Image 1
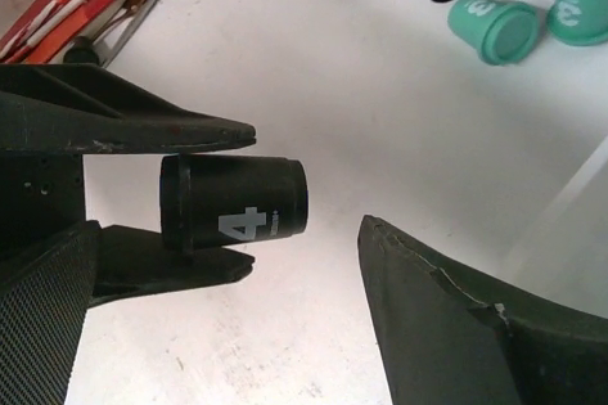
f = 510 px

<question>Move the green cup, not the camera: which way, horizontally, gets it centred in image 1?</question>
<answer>Left.</answer>
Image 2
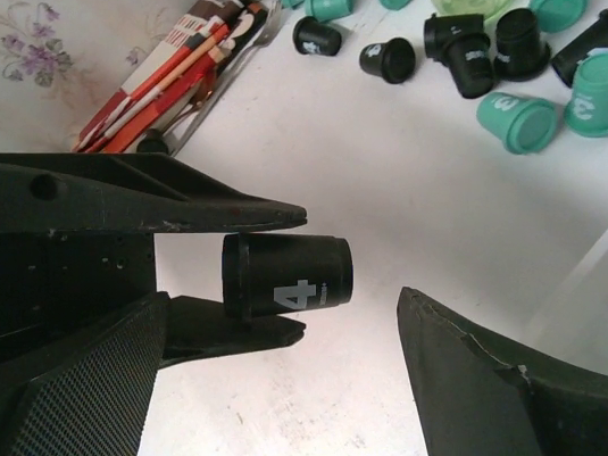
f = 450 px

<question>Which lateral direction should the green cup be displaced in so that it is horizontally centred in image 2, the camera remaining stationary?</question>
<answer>Left.</answer>
